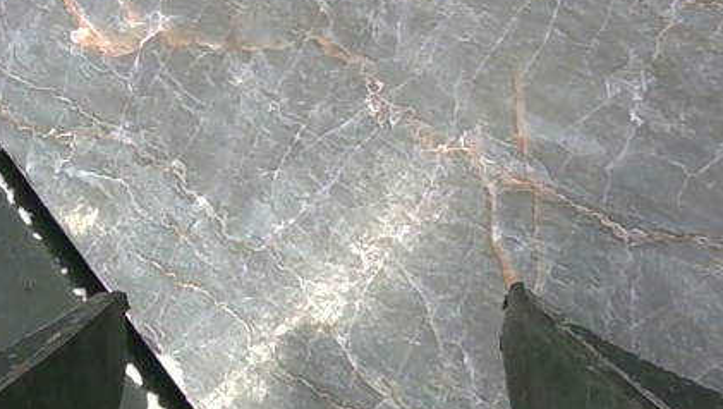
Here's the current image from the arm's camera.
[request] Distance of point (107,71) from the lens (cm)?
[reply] Estimated at 22.1 centimetres.
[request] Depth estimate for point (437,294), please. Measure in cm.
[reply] About 17.7 centimetres.
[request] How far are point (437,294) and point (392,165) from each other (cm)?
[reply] approx 3.4 centimetres
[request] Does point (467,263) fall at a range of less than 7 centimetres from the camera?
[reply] No
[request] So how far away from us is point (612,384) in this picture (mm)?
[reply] Close to 97 millimetres.
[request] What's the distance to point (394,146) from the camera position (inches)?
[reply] 7.4 inches or so.
